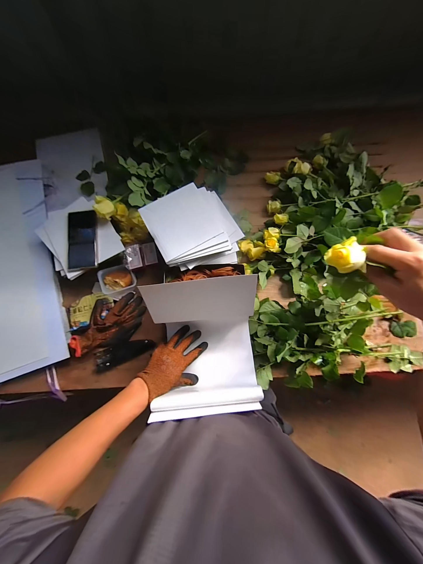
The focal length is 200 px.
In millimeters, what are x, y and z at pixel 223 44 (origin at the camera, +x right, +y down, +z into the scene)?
(35, -710, 598)

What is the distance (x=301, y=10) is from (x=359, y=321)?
0.958m

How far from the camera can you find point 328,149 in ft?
2.185

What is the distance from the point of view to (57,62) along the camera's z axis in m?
0.563

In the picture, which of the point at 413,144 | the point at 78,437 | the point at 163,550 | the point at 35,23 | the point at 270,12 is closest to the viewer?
the point at 163,550

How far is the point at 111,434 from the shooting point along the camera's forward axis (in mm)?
336

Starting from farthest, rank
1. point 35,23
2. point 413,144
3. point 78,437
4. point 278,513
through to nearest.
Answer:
point 413,144
point 35,23
point 78,437
point 278,513

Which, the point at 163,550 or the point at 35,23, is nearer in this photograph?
the point at 163,550

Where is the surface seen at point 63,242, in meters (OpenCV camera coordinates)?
(-0.388, -0.105, 0.525)

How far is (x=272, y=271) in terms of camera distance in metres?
0.576

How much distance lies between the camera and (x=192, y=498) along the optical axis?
0.730 feet

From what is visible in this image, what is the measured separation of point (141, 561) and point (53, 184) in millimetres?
868

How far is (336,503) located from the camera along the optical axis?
0.704ft

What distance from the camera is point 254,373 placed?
47.8 centimetres

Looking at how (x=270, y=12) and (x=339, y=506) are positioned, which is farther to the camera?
(x=270, y=12)

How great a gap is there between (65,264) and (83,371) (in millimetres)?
300

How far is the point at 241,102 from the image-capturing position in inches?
26.04

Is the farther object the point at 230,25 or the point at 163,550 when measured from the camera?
the point at 230,25

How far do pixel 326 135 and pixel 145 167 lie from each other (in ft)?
2.006

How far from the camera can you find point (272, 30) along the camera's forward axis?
1.932ft

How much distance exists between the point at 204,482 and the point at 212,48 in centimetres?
101.3

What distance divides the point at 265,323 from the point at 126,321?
376 millimetres

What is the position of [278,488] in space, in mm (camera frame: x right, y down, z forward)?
(78, 242, 235)
